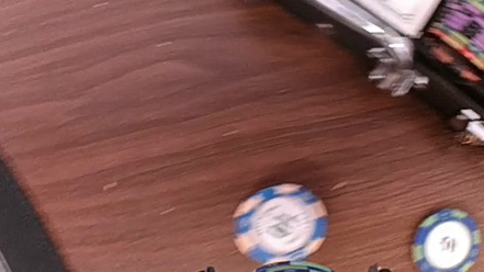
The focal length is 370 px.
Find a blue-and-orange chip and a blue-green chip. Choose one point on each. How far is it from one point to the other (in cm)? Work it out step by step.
Blue-and-orange chip: at (280, 222), depth ≈ 17.3 cm
Blue-green chip: at (446, 245), depth ≈ 17.9 cm
Gap in the image plane ≈ 9.2 cm
Depth gap = 17.9 - 17.3 = 0.6 cm
Distance = √(gap in the image plane² + depth gap²) = √(9.2² + 0.6²) = 9.2 cm
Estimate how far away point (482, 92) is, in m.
0.172
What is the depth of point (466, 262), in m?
0.175
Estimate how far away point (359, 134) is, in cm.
20.5
